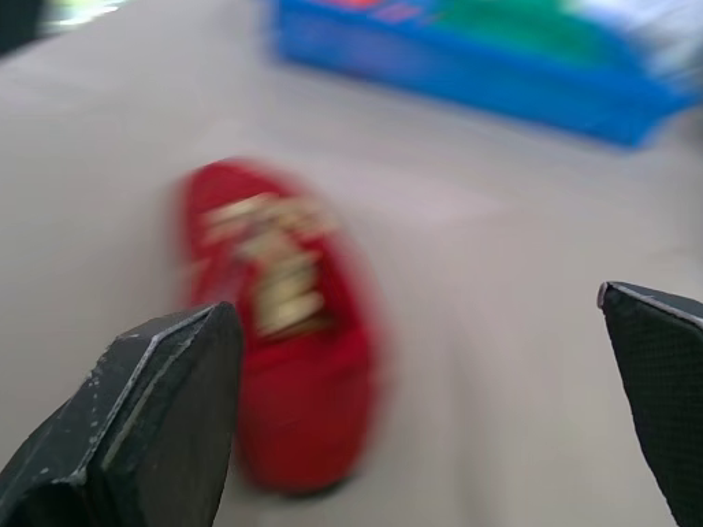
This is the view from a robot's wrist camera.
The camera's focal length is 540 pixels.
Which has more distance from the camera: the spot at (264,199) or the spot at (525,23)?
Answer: My answer is the spot at (525,23).
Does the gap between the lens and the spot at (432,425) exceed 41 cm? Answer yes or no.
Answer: No
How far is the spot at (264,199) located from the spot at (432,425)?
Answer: Looks like 10.5 cm.
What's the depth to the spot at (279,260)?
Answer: Close to 18.3 cm.
